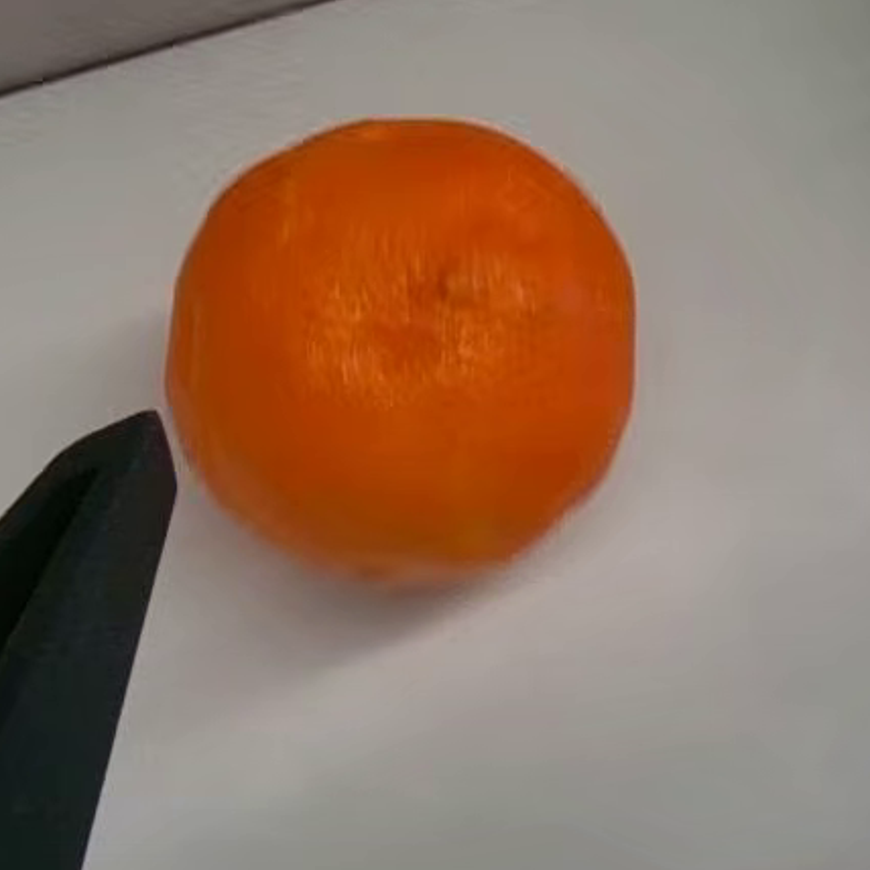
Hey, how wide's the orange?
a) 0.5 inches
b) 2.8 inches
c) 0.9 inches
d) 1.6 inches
b)
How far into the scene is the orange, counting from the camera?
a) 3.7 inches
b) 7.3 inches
b)
